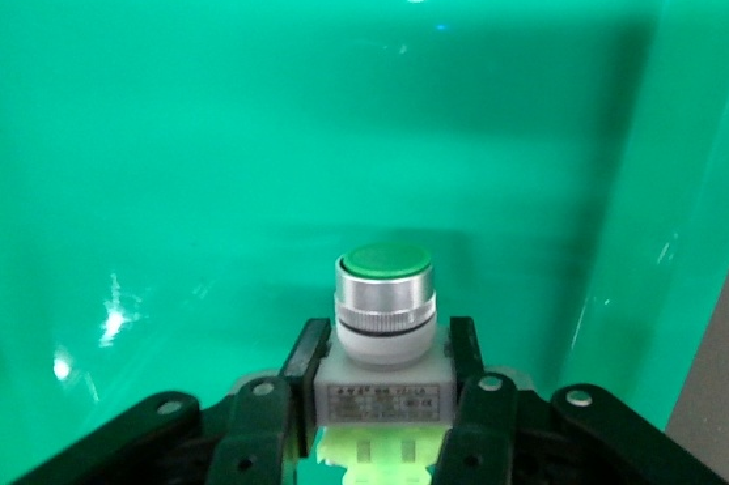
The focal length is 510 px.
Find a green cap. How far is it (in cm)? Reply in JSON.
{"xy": [380, 262], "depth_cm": 14.3}
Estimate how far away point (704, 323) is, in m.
0.137
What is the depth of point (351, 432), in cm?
13.6
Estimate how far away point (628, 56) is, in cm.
13.8
